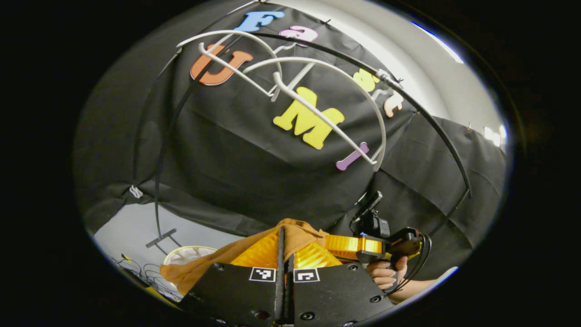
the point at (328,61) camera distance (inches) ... 22.0
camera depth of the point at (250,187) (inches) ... 32.5
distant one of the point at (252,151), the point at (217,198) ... point at (217,198)
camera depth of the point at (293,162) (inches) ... 30.9
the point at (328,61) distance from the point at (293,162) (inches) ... 26.6
